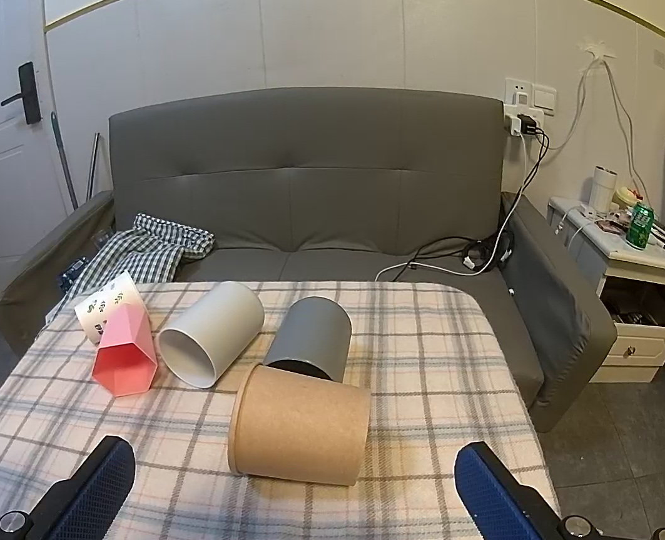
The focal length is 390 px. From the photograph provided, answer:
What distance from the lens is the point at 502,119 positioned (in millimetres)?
912

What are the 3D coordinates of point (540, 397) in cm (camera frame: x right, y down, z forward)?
(42.5, 23.7, 66.4)

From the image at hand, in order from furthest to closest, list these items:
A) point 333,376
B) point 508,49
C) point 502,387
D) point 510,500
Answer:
point 508,49
point 502,387
point 333,376
point 510,500

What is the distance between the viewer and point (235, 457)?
22.1cm

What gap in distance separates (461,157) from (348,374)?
0.782 m

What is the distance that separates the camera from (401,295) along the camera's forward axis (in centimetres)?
49.0

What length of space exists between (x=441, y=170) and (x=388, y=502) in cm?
88.2

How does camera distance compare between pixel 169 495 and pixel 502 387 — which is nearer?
pixel 169 495

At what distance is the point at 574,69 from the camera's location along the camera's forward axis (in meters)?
0.886

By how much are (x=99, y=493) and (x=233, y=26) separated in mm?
1177

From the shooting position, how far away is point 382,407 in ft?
1.073

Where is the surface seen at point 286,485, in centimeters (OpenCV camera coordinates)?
(-3.2, 16.0, 25.3)

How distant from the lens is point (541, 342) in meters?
0.705

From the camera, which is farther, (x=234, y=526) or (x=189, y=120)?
(x=189, y=120)

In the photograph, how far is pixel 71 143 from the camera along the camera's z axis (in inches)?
43.57

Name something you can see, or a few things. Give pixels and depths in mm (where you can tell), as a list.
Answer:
- white leaf-print cup (106, 303): 384 mm
- pink hexagonal cup (127, 357): 322 mm
- nightstand (635, 298)
- dark grey cup (311, 339): 312 mm
- light grey cup (211, 332): 328 mm
- brown paper cup (299, 425): 225 mm

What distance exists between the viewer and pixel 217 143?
99.6 cm

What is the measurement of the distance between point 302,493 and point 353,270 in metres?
0.728
